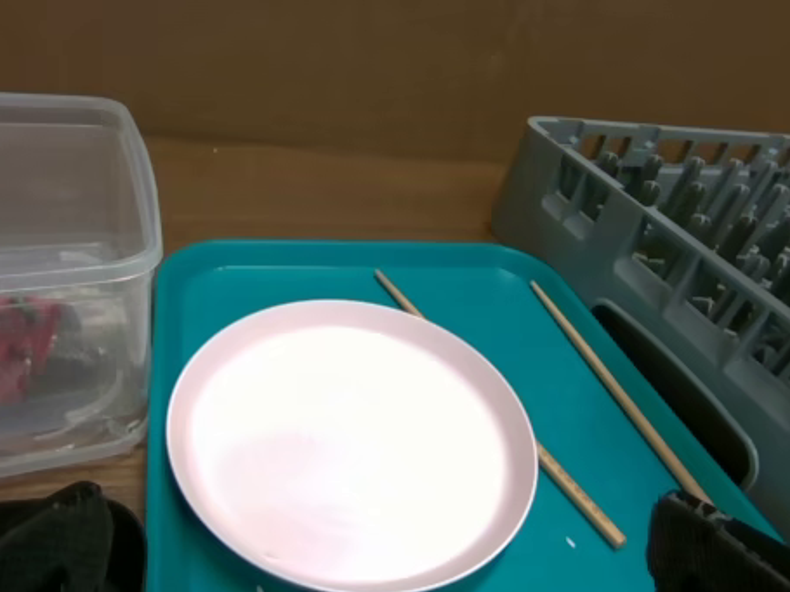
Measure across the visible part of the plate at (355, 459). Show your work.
True size ≈ 18.0 cm
Edges: (169, 448), (535, 448)
Size in the image = 535 - 169 = 366 px
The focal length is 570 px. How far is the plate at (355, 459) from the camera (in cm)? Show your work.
Depth = focal length × true size / size in the image = 570 × 18.0 / 366 = 28.0 cm
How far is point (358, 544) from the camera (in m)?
0.250
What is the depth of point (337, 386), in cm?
32.2
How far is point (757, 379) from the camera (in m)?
0.315
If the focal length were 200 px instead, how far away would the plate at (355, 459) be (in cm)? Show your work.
Depth = focal length × true size / size in the image = 200 × 18.0 / 366 = 9.8 cm
